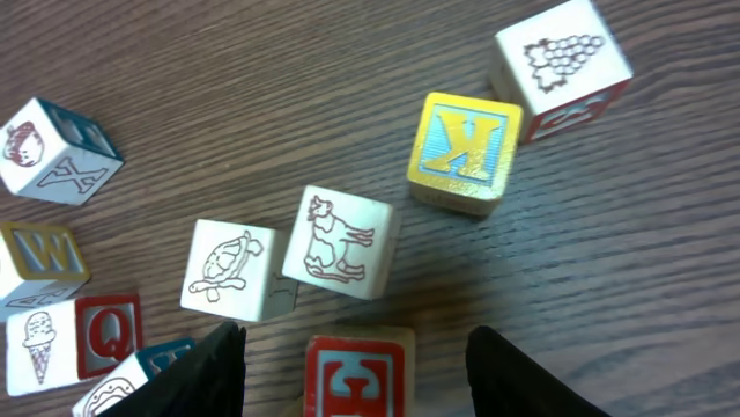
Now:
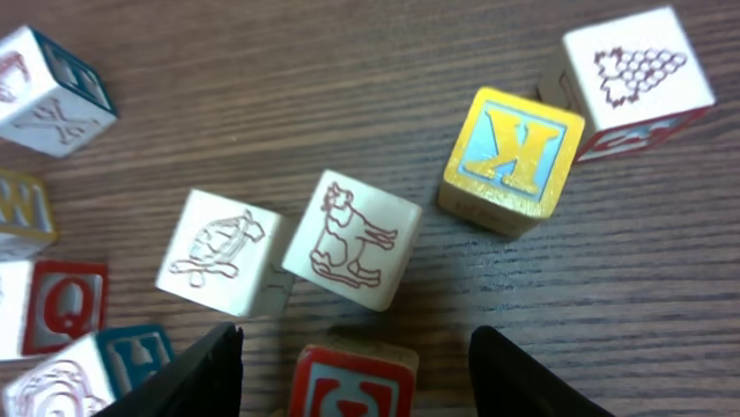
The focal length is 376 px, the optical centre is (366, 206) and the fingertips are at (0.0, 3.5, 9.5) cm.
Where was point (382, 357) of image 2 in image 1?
[377, 337]
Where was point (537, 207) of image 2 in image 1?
[489, 191]
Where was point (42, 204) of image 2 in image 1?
[72, 249]
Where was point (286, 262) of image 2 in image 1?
[284, 269]
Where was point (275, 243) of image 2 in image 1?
[274, 255]
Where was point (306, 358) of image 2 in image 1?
[313, 347]
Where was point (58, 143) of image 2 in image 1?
[76, 193]
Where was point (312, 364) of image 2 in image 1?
[319, 351]
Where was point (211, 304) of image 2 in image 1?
[228, 314]
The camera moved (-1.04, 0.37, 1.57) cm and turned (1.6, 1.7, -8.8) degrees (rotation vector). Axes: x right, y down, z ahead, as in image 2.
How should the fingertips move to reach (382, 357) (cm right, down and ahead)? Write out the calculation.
In image 1: (377, 337)
Lens distortion: small
Corrected for the turn = (377, 337) rotated by (-1.6, -1.7, 8.8) degrees = (345, 348)
Parallax in x = 345 - 382 = -37 px
Pixels from centre = 345 - 366 = -21 px
Depth = (focal length · move right - pixels from centre · move ahead) / parallax = (376 · (-1.04) - (-21) · 1.57) / (-37) = (-391.04 - (-32.97)) / (-37) = -358.07 / (-37) = 9.7 cm
Right of the camera = (x - centre x) · depth / focal length = (382 - 366) · 9.7 / 376 = 0.4 cm
Down from the camera = (y - centre y) · depth / focal length = (357 - 206) · 9.7 / 376 = 3.9 cm
From the fingertips = (right, down, depth) - fingertips = (0.4, 3.9, 9.7) - (0.0, 3.5, 9.5) = (0.4, 0.4, 0.2) cm
Between the fingers? yes
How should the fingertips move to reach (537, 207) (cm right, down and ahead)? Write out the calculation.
In image 1: (489, 191)
Lens distortion: small
Corrected for the turn = (489, 191) rotated by (-1.6, -1.7, 8.8) degrees = (477, 220)
Parallax in x = 477 - 537 = -60 px
Pixels from centre = 477 - 366 = 111 px
Depth = (focal length · move right - pixels from centre · move ahead) / parallax = (376 · (-1.04) - 111 · 1.57) / (-60) = (-391.04 - 174.27) / (-60) = -565.31 / (-60) = 9.4 cm
Right of the camera = (x - centre x) · depth / focal length = (537 - 366) · 9.4 / 376 = 4.3 cm
Down from the camera = (y - centre y) · depth / focal length = (207 - 206) · 9.4 / 376 = 0.0 cm
From the fingertips = (right, down, depth) - fingertips = (4.3, 0.0, 9.4) - (0.0, 3.5, 9.5) = (4.3, -3.5, -0.1) cm
Between the fingers? no
